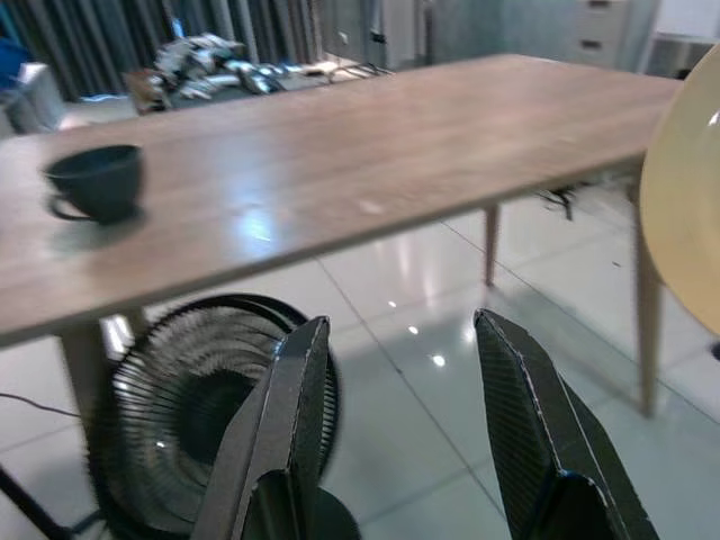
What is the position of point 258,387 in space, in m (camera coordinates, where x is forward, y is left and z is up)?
(0.084, 0.020, -0.022)

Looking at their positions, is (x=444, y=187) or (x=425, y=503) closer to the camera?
(x=444, y=187)

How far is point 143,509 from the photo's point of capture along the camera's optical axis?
1.561ft

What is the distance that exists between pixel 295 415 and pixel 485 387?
4.2 centimetres

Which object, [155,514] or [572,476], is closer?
[572,476]

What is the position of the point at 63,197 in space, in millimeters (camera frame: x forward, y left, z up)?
(442, 293, 69)

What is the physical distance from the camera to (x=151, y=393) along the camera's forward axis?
0.50 m

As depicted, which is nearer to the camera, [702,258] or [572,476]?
[572,476]

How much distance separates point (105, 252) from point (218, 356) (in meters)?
0.17

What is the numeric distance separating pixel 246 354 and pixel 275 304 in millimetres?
70

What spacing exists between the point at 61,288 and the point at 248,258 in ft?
0.52

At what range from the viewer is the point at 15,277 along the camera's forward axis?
15.74 inches

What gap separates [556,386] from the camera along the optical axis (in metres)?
0.08

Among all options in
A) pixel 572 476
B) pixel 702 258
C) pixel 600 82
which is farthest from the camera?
pixel 600 82

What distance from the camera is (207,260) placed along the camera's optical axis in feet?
1.30

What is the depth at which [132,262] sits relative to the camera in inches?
15.94

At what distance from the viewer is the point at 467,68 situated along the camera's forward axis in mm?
940

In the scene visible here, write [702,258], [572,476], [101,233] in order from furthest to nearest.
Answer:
1. [101,233]
2. [702,258]
3. [572,476]

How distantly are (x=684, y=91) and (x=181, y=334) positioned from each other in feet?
1.65

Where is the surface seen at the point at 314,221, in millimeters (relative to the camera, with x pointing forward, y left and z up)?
(443, 49, 45)

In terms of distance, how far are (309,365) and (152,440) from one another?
0.49 metres

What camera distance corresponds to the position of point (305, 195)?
489 mm

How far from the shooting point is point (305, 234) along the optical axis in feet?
1.39
